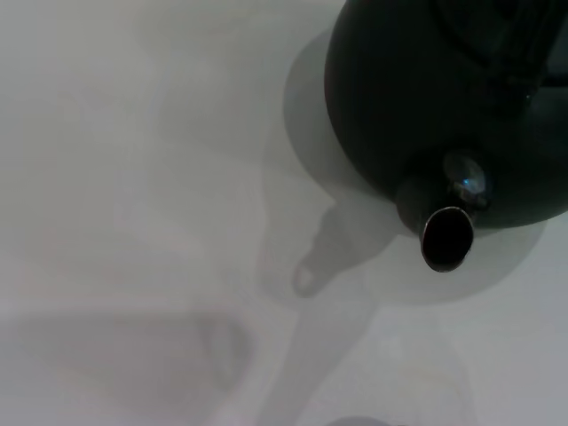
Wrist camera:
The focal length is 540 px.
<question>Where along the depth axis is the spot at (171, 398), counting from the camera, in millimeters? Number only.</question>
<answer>219</answer>
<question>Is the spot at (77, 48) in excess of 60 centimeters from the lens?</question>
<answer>no</answer>
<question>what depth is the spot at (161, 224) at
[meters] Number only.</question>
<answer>0.25</answer>
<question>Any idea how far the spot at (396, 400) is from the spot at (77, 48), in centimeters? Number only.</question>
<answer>24</answer>
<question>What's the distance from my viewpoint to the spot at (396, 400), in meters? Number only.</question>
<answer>0.22</answer>
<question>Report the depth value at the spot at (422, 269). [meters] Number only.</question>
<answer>0.25</answer>
